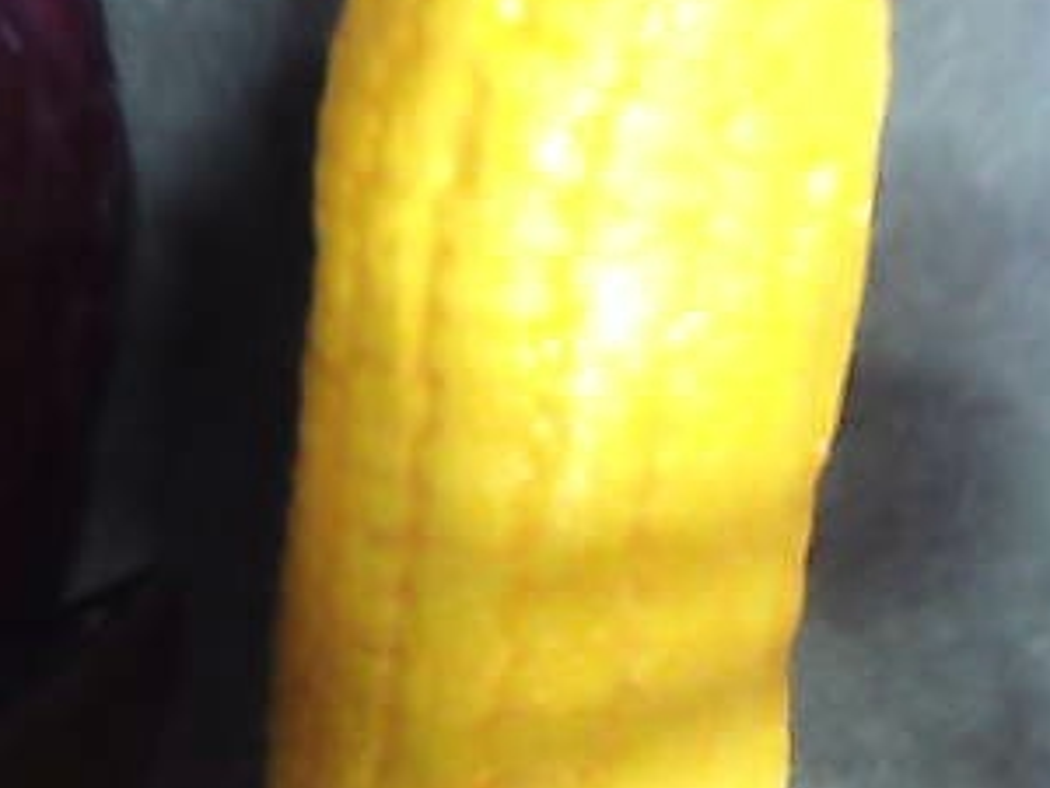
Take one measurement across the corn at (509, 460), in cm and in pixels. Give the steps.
True size ~ 4.0 cm
Endpoints: (303, 443), (815, 486)
Size in the image = sqrt((815 - 303)**2 + (486 - 443)**2) = 514 px
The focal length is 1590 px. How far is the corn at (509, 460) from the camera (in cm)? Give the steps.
Distance = focal length * true size / size in the image = 1590 * 4.0 / 514 = 12.4 cm
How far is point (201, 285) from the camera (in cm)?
15.1
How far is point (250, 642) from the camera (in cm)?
15.3
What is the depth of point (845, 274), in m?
0.128
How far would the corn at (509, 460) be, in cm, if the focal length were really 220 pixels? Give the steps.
Distance = focal length * true size / size in the image = 220 * 4.0 / 514 = 1.7 cm
